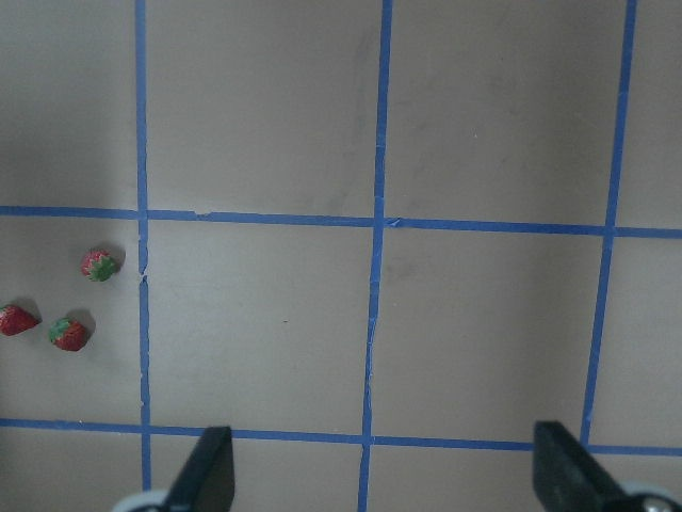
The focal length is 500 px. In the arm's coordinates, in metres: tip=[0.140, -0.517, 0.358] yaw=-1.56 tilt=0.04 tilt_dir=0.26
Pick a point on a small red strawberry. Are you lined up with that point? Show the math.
Small red strawberry: pixel (67, 333)
Going straight down, the gripper lands at: (361, 289)
Error right in the image ~ -0.299 m
Error up in the image ~ -0.036 m
Image right, in the arm's axes = (cos(yaw), sin(yaw)) = (cos(-1.56), sin(-1.56)) = (0.011, -1.000)
Image up, in the arm's axes = (-sin(yaw), cos(yaw)) = (1.000, 0.011)
Move = error right * image right + error up * image up = -0.299 * (0.011, -1.000) + (-0.036) * (1.000, 0.011) = (-0.039, 0.299) m
Target = tip + move = (0.140, -0.517) + (-0.039, 0.299) = (0.101, -0.218) m
Distance to move = sqrt((-0.039)**2 + 0.299**2) = 0.302 m
Lined up (within 0.02 m)? 0.302 >= 0.02, so no
